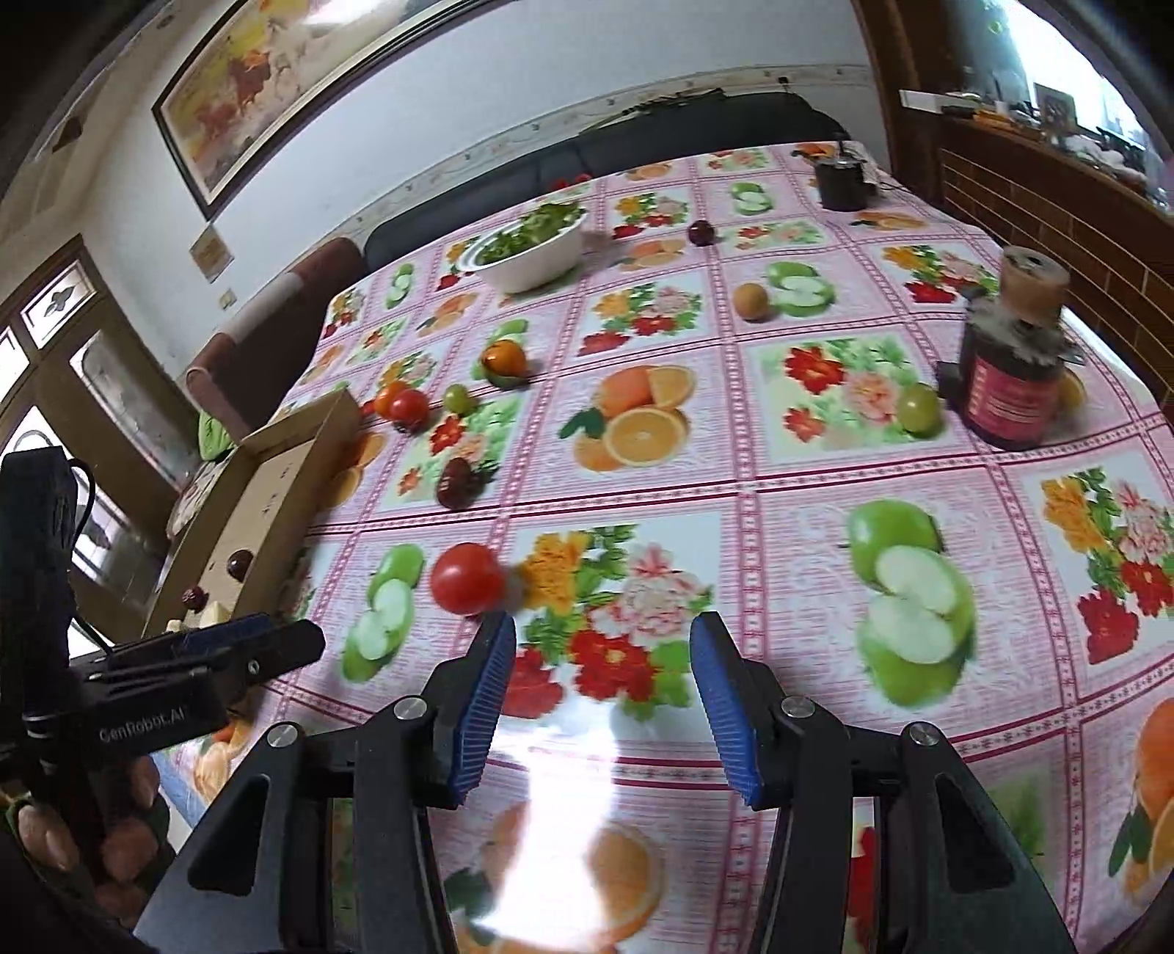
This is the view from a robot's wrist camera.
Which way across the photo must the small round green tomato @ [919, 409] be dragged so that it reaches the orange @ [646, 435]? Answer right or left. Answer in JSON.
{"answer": "left"}
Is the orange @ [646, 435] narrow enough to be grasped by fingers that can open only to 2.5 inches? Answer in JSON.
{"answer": true}
